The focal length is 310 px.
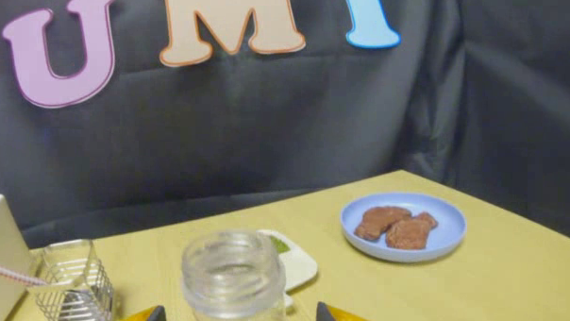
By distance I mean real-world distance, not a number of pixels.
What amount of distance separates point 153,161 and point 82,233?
0.250 m

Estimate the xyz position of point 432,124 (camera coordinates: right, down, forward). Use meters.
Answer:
(0.483, -0.145, 0.926)

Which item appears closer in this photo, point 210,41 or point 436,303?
point 436,303

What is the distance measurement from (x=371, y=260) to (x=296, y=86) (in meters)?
0.465

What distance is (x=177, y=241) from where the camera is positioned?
41.3 cm

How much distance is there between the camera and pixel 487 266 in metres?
0.339

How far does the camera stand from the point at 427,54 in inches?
33.80

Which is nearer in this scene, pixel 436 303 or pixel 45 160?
pixel 436 303

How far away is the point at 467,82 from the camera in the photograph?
3.107 feet

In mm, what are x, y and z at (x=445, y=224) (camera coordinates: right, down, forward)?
(260, 108, 438)

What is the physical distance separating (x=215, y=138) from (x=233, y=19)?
0.304 meters

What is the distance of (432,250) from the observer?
352 millimetres

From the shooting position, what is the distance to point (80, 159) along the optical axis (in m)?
0.532

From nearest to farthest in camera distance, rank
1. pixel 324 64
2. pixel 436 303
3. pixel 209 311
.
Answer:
pixel 209 311 → pixel 436 303 → pixel 324 64

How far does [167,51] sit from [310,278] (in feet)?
1.775

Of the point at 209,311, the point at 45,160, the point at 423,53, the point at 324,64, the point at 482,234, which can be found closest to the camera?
the point at 209,311

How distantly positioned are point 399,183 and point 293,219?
11.61 inches

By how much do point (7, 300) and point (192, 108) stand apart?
1.704ft

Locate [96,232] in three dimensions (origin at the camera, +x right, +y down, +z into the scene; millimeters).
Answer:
(-409, 174, 568)

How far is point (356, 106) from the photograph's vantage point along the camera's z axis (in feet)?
2.468

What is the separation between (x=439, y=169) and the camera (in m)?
0.918

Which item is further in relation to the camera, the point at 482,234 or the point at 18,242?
the point at 482,234

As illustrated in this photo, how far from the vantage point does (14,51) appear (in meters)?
0.426
